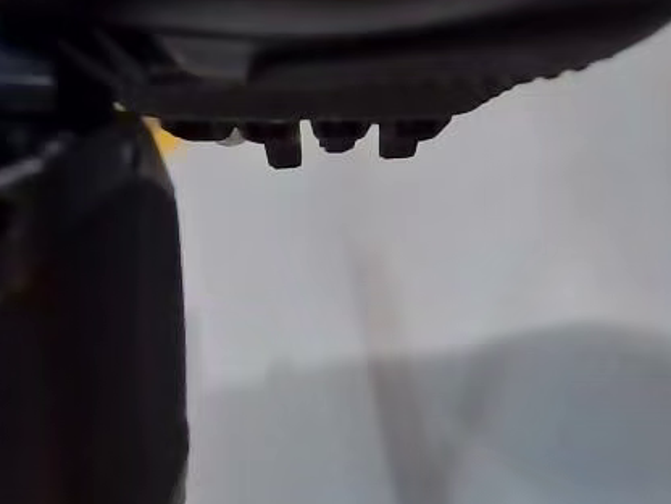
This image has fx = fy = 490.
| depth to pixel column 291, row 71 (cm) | 6.2 |
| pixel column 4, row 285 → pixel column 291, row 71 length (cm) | 4.1 |
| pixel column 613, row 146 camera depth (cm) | 20.4 |
